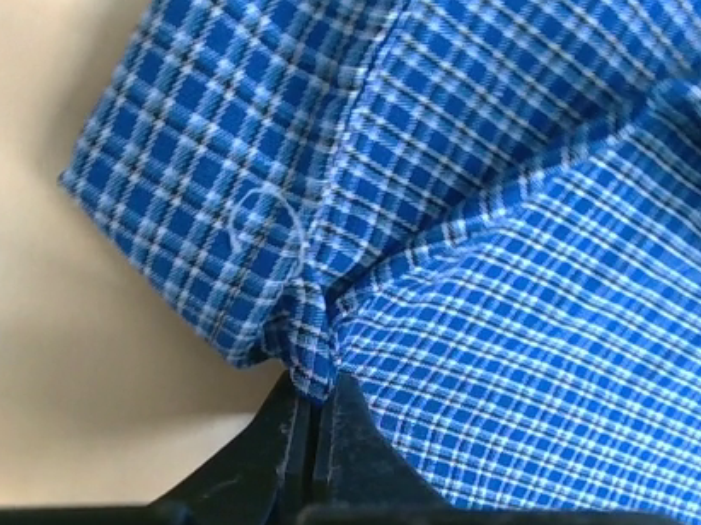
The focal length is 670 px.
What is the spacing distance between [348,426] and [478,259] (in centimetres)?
5.6

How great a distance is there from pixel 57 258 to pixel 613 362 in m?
0.132

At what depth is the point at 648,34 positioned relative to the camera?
0.470 ft

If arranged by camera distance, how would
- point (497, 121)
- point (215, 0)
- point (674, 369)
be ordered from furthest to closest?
point (674, 369) > point (497, 121) > point (215, 0)

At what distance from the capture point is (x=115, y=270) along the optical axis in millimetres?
126

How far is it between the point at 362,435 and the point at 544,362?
7.5cm

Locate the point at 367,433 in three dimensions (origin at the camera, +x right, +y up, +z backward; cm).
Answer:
(0.3, -2.7, -10.2)

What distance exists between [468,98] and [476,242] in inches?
1.16

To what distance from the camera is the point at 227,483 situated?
0.083m

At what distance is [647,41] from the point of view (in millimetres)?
144

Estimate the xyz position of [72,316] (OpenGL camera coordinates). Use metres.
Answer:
(-0.053, -0.010, -0.126)

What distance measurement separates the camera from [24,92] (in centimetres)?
11.2

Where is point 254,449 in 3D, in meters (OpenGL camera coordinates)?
(-0.014, -0.027, -0.096)

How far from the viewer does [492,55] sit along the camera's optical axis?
0.440 ft

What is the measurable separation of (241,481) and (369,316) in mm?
62

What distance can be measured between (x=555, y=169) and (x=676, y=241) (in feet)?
0.142

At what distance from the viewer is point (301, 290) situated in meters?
0.126

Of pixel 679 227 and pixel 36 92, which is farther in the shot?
pixel 679 227

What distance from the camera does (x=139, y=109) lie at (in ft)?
0.370

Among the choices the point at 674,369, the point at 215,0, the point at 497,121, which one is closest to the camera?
the point at 215,0

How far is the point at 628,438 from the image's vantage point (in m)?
0.178

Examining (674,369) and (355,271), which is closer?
(355,271)

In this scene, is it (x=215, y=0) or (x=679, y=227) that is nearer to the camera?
(x=215, y=0)
